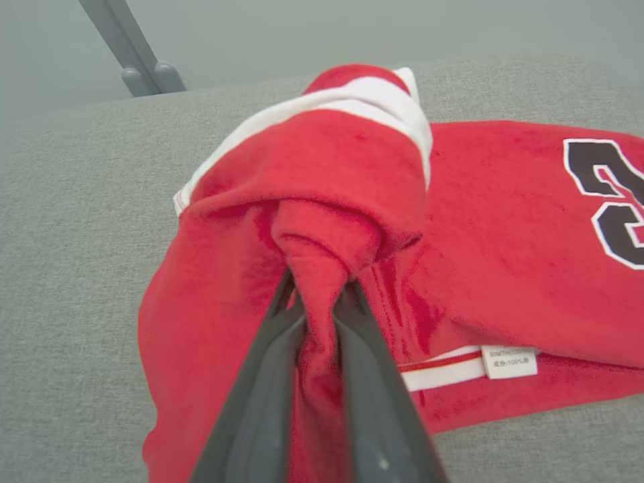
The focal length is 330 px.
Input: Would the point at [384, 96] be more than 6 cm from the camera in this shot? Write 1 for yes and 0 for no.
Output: 1
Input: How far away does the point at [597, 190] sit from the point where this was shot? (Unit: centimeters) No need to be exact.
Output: About 20 cm
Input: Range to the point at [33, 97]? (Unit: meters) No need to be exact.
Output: About 0.63 m
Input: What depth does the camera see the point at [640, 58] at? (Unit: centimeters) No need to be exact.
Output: About 57 cm
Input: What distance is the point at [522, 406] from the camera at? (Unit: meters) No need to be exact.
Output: About 0.16 m
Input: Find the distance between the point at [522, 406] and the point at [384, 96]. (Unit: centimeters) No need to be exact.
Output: About 16 cm
